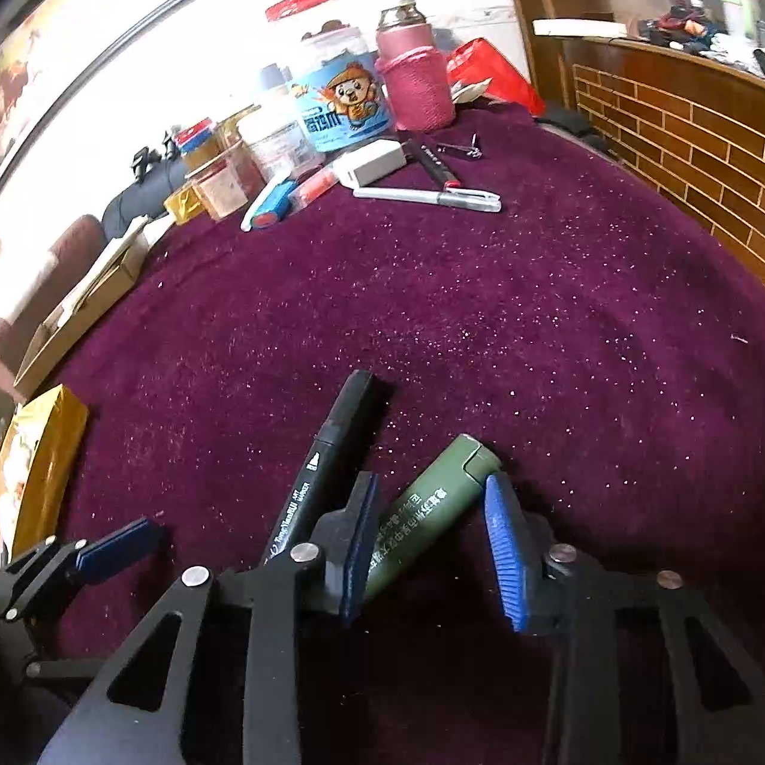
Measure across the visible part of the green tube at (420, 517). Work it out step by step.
Physical size ≈ 1.9 cm
Endpoints: (399, 496), (440, 536)
Size in pixels = √((440 − 399)² + (536 − 496)²) = 57 px
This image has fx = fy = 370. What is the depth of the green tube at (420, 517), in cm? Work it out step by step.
Depth = focal length × physical size ÷ size in pixels = 370 × 1.9 ÷ 57 = 12.3 cm
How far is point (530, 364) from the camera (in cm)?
15.5
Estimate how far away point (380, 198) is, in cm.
28.1
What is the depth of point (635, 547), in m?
0.10
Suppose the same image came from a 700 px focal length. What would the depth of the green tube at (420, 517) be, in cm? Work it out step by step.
Depth = focal length × physical size ÷ size in pixels = 700 × 1.9 ÷ 57 = 23.3 cm
